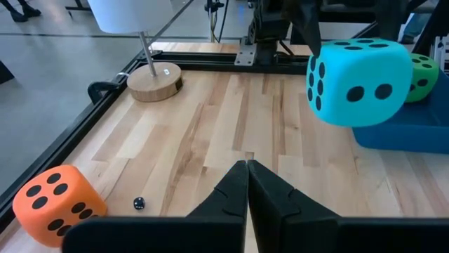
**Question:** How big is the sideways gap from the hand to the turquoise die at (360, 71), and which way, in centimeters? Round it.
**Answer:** 12 centimeters to the right

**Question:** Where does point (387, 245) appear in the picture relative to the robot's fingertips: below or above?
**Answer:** Below

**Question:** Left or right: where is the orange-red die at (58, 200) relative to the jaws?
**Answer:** Left

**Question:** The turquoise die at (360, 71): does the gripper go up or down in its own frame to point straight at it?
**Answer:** Up

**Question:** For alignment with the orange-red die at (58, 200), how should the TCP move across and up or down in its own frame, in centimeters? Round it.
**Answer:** 22 centimeters to the left, 13 centimeters down

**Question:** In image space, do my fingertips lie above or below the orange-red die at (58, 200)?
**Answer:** Above

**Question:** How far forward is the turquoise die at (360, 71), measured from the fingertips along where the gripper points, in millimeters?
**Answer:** 121 millimeters

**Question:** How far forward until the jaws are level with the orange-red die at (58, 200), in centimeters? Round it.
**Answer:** 14 centimeters

